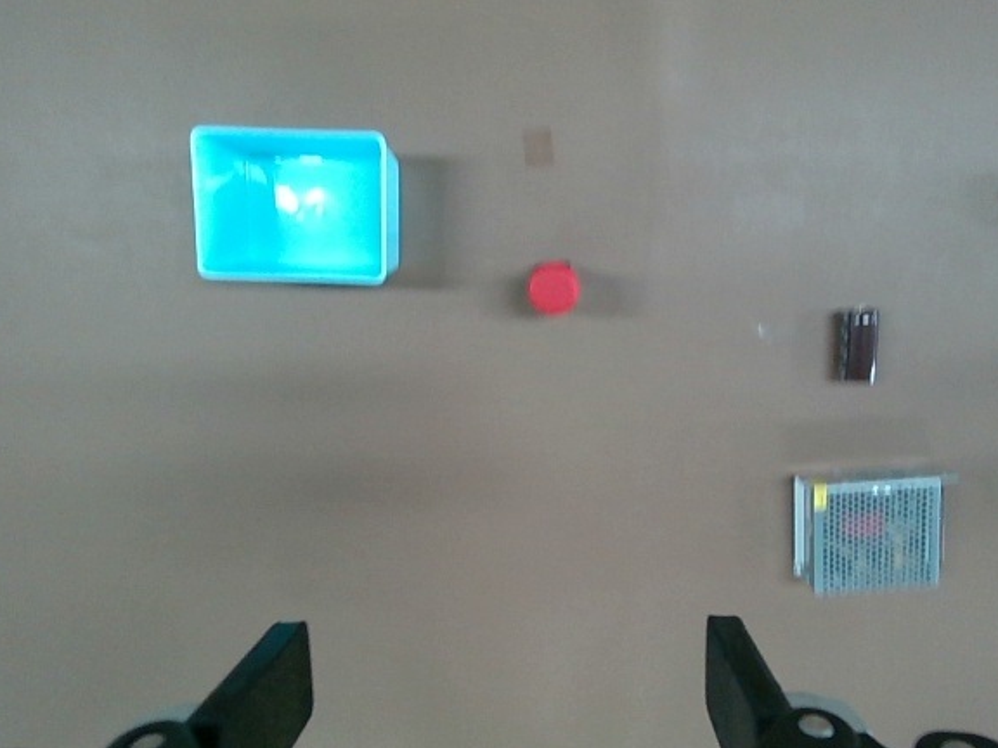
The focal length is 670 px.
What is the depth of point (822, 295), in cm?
57.6
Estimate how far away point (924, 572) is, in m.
0.588
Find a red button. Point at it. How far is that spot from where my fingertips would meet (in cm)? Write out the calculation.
Where the fingertips would meet: at (512, 635), depth: about 16.4 cm
Red button: at (555, 283), depth: about 50.3 cm
Forward = object depth - fingertip depth = 50.3 - 16.4 = 33.9 cm
Right of the fingertips: about 1.1 cm
Down from the fingertips: about -13.6 cm
Distance = sqrt(forward^2 + right^2 + down^2) = sqrt(33.9^2 + 1.1^2 + (-13.6)^2) = 36.5 cm
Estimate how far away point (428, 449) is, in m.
0.602
